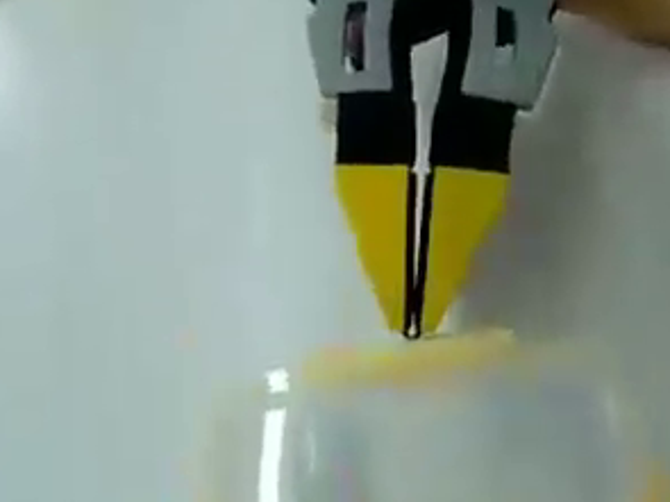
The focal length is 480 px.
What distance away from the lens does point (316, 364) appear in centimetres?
20.2

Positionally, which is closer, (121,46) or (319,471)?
(319,471)

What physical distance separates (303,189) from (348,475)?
0.134m

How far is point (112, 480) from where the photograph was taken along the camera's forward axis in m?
0.208

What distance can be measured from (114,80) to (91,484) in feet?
0.860

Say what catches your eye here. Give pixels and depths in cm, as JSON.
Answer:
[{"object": "storage box", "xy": [453, 484], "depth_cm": 17.2}, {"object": "white table", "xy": [44, 371], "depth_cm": 24.1}]

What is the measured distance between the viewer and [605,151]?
0.208 meters

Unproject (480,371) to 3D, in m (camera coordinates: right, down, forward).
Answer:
(0.059, 0.049, 0.185)

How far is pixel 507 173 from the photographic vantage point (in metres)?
0.126

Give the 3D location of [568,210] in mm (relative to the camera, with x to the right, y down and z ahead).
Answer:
(105, -22, 201)

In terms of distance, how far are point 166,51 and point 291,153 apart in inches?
5.89

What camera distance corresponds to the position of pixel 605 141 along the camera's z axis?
21.0cm

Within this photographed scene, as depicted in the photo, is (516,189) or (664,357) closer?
(664,357)

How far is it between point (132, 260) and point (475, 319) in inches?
7.09

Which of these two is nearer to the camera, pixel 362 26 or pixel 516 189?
pixel 362 26

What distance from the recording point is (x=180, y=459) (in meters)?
0.203

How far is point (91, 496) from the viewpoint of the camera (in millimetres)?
209

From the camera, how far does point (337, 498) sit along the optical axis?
18.1 cm
